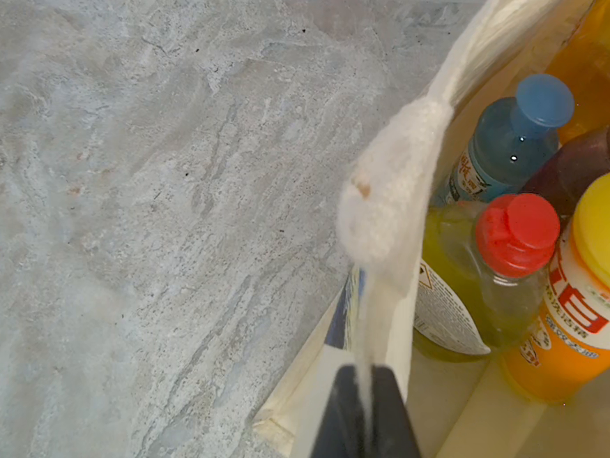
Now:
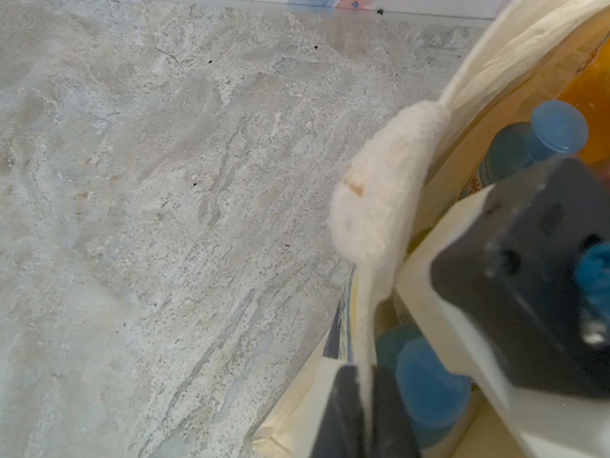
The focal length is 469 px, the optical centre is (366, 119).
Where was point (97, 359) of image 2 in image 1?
[98, 351]
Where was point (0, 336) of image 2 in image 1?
[0, 332]
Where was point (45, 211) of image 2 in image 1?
[39, 208]
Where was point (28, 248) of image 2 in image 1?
[24, 244]
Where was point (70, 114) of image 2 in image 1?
[59, 109]
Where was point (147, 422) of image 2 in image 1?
[149, 409]
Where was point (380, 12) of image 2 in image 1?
out of view
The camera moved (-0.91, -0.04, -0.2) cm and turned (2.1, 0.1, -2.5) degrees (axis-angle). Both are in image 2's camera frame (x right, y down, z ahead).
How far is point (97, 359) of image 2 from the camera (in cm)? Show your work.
In image 1: (98, 351)
Lens distortion: small, but non-square pixels can throw off triangulation
Depth by eye ≈ 32.1 cm
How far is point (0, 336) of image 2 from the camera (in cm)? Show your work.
In image 1: (0, 332)
Lens distortion: small, but non-square pixels can throw off triangulation
Depth by eye ≈ 32.1 cm
